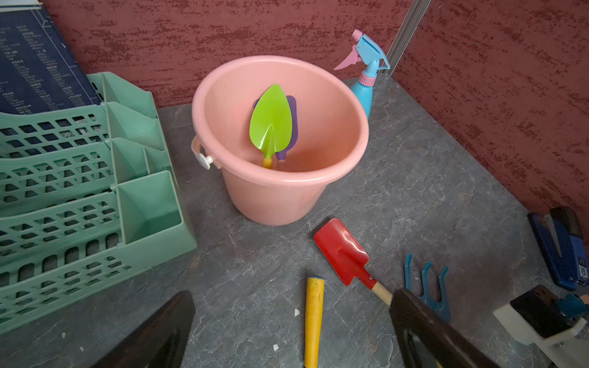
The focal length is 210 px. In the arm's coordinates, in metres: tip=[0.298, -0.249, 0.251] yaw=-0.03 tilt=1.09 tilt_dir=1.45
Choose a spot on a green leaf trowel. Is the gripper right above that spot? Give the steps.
Green leaf trowel: at (270, 121)
Where the gripper would land: (262, 326)
Gap right in the image ≈ -0.015 m (measured in the arm's xy plane; from this camera angle, the point appears right of the landing spot)
Gap up in the image ≈ 0.267 m
Image right, in the arm's axes = (cos(yaw), sin(yaw)) = (cos(-0.03), sin(-0.03)) = (1.000, -0.030)
Image up, in the arm's axes = (-sin(yaw), cos(yaw)) = (0.030, 1.000)
Move = gap right × image right + gap up × image up = -0.015 × (1.000, -0.030) + 0.267 × (0.030, 1.000) = (-0.007, 0.267) m
Target = tip + move = (0.298, -0.249) + (-0.007, 0.267) = (0.291, 0.018) m
Length of the move = √((-0.007)² + 0.267²) = 0.267 m
Lined up (within 0.02 m)? 0.267 ≥ 0.02, so no
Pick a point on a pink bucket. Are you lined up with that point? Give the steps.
Pink bucket: at (280, 204)
Where the gripper would land: (262, 326)
Gap right in the image ≈ 0.007 m
Gap up in the image ≈ 0.125 m
Image right, in the arm's axes = (cos(yaw), sin(yaw)) = (cos(-0.03), sin(-0.03)) = (1.000, -0.030)
Image up, in the arm's axes = (-sin(yaw), cos(yaw)) = (0.030, 1.000)
Move = gap right × image right + gap up × image up = 0.007 × (1.000, -0.030) + 0.125 × (0.030, 1.000) = (0.011, 0.125) m
Target = tip + move = (0.298, -0.249) + (0.011, 0.125) = (0.309, -0.124) m
Length of the move = √(0.011² + 0.125²) = 0.125 m
Lined up (within 0.02 m)? 0.125 ≥ 0.02, so no
